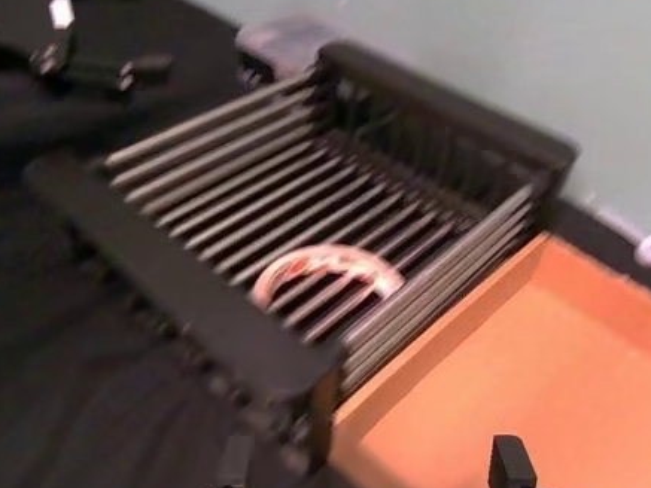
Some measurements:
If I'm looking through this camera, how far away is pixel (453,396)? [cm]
Depth: 32.7 cm.
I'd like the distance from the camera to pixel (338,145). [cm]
Approximately 49.5 cm.
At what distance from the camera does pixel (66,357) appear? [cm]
The depth is 34.2 cm.
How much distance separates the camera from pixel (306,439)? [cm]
It's 26.4 cm away.
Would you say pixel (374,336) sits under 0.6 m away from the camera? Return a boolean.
true
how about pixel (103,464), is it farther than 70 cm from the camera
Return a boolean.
false
